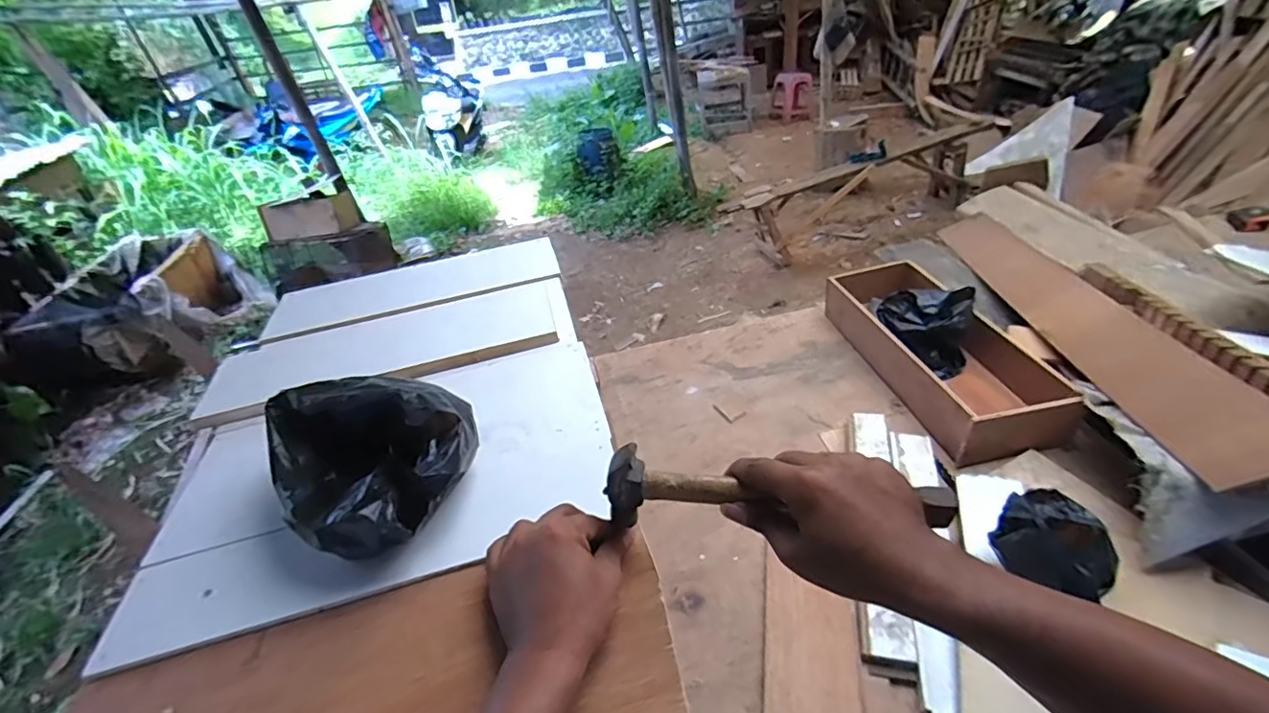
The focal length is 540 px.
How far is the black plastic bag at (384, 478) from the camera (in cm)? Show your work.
Edges: (267, 446), (479, 446)
Physical size ≈ 19.9 cm
Size in pixels = 479 - 267 = 212 px
Depth = focal length × physical size / size in pixels = 540 × 19.9 / 212 = 50.7 cm
